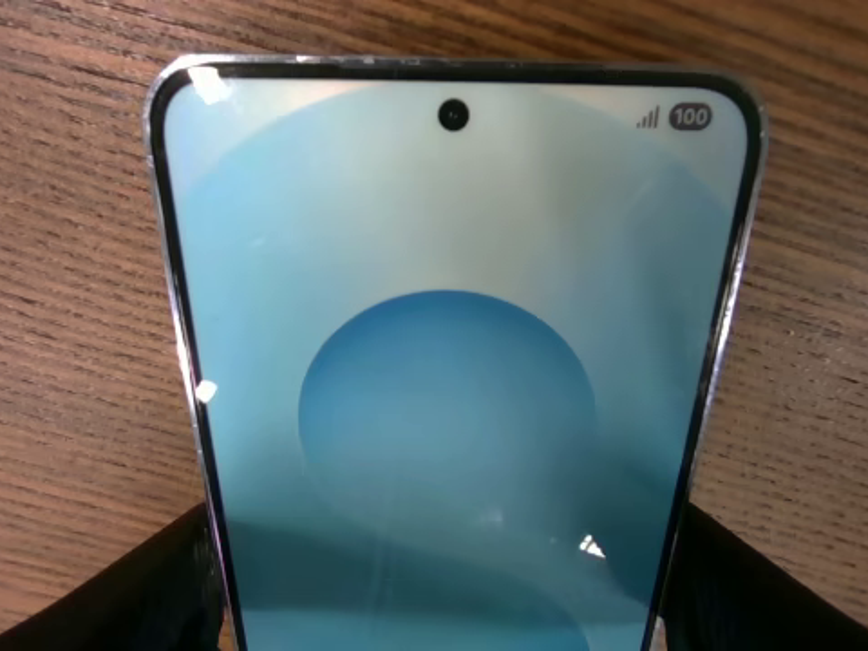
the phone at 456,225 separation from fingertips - 5 centimetres
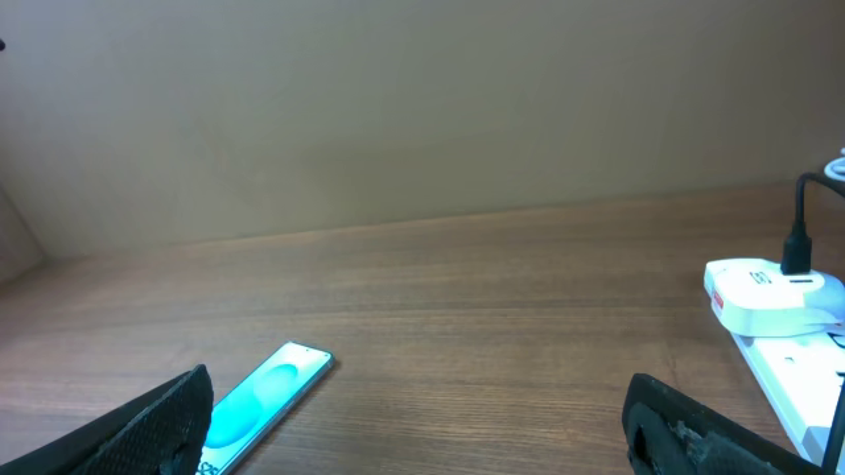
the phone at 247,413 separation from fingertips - 31 centimetres
